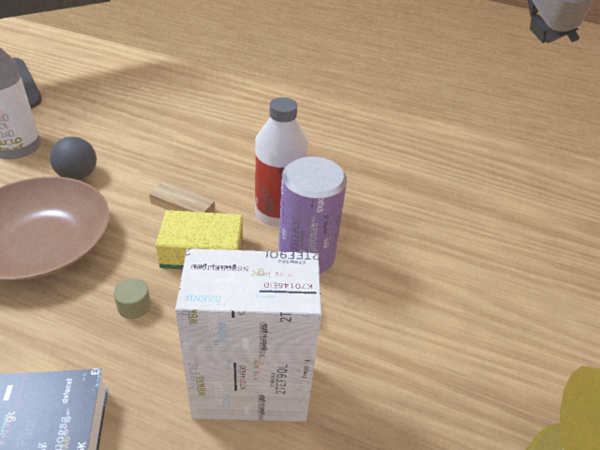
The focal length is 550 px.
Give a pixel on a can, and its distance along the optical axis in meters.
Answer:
(312,208), 0.541 meters

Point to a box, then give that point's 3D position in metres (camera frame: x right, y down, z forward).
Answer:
(248, 333), at (-0.037, 0.078, 0.395)

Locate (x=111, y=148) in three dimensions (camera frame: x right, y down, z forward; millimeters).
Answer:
(-267, -108, 766)

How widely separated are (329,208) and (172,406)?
0.238 meters

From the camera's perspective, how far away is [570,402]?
401 mm

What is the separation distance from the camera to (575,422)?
390 millimetres

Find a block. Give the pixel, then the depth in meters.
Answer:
(538,27), 0.713 meters

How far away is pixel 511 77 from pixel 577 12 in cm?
219.2

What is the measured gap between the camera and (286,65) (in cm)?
260.2

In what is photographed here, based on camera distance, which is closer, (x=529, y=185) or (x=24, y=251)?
(x=24, y=251)

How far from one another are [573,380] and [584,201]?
0.414 m

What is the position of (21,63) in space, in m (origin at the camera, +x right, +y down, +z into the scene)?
(-0.469, -0.272, 0.908)

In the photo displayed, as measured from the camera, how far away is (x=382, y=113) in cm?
87.7

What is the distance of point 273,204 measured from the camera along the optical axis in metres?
0.645

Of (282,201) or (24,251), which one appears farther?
(24,251)

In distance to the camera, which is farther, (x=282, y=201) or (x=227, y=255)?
(x=282, y=201)

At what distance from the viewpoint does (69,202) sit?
65.9 centimetres

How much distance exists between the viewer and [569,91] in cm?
257.4

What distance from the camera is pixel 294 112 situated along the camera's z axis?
0.584m

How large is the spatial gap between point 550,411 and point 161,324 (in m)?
0.382
